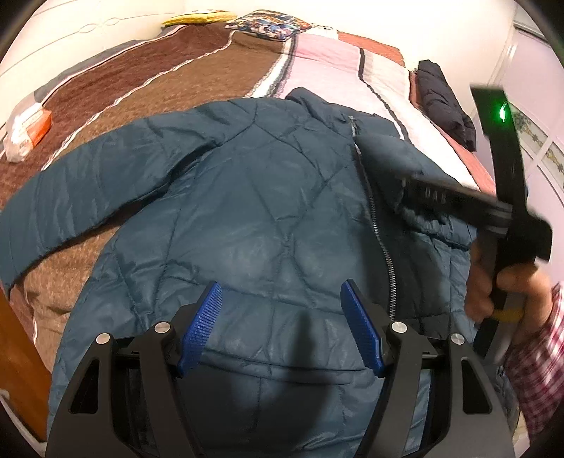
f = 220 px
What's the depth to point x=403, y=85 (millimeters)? I'd say 950 mm.
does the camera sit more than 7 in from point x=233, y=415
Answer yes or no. no
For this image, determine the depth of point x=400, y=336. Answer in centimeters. 6.5 cm, roughly.
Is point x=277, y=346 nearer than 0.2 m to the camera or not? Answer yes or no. yes
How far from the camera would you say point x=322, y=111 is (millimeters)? Point x=322, y=111 sits about 358 mm away.
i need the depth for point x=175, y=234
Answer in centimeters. It's about 17.7 cm away.
